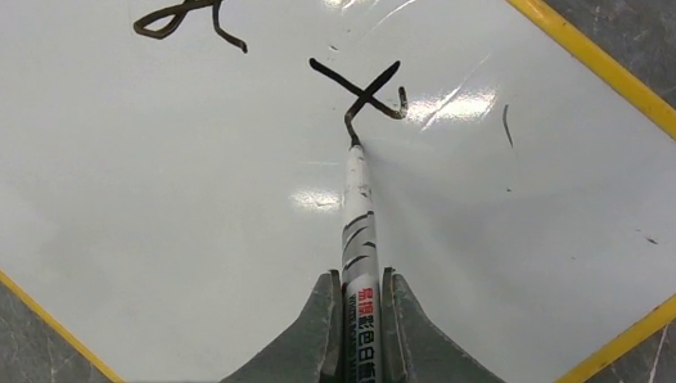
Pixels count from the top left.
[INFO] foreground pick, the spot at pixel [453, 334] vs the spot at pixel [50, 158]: the spot at pixel [453, 334]
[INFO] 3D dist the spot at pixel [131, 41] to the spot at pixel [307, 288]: 4.7 inches
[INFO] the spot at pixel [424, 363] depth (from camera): 3.3 inches
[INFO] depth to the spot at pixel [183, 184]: 9.3 inches
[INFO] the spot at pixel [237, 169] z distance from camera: 8.7 inches
